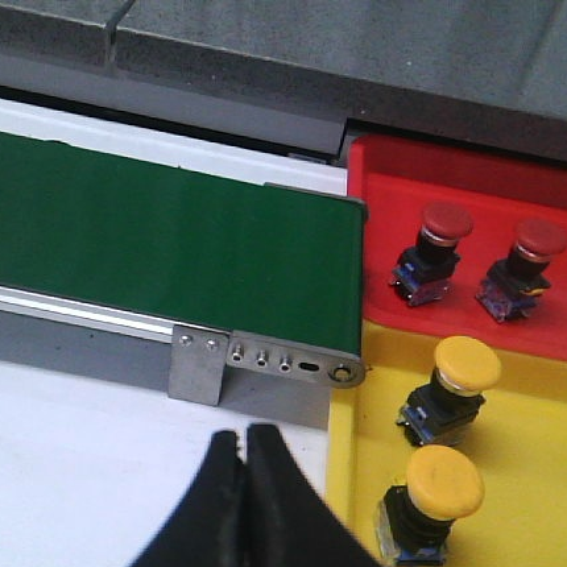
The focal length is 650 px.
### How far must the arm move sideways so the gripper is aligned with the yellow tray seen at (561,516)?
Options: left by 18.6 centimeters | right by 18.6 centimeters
right by 18.6 centimeters

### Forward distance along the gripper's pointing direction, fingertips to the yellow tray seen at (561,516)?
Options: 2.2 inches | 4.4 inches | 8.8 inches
8.8 inches

